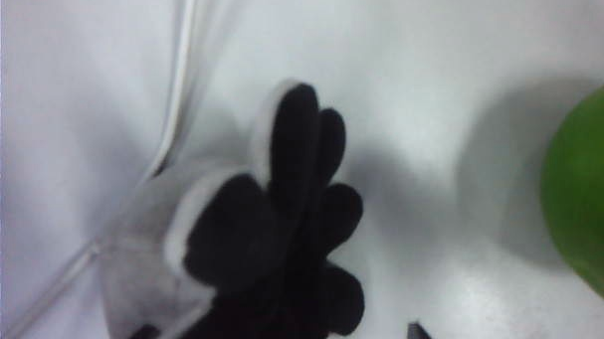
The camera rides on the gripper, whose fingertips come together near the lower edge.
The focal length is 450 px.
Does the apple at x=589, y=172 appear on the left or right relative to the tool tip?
right
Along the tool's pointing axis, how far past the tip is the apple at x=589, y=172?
1.5 inches
